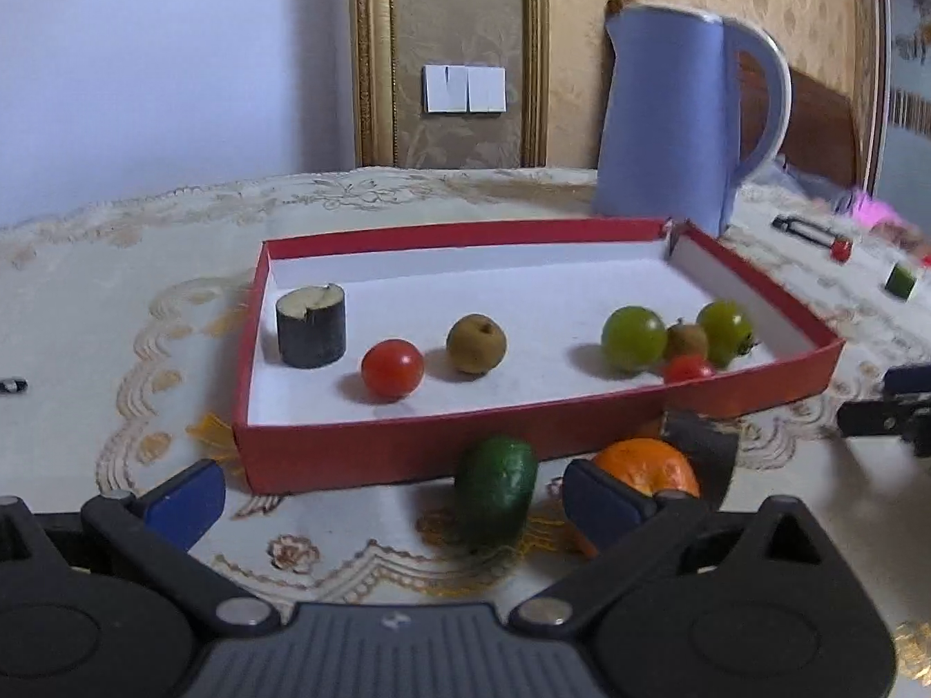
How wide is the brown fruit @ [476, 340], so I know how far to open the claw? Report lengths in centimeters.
Approximately 2.7 cm

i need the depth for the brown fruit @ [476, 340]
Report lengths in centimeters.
Approximately 23.0 cm

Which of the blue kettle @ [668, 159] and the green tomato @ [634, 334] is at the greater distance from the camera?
The blue kettle

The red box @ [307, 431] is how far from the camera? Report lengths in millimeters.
Approximately 166 mm

